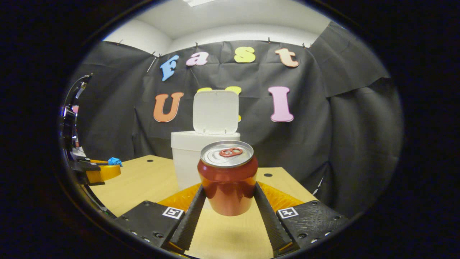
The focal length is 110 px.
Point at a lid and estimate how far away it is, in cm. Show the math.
Pixel: (216, 103)
Opposite edges: (192, 111), (238, 112)
Apparent span = √((238 - 192)² + (112 - 111)²) = 46 px
Physical span ≈ 19.3 cm
Depth = focal length · physical span / apparent span = 110 · 19.3 / 46 = 46.2 cm
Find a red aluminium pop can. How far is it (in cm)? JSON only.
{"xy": [227, 164], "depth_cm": 9.4}
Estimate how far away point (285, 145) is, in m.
0.767
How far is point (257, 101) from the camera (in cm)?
79.7
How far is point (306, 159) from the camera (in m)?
0.723
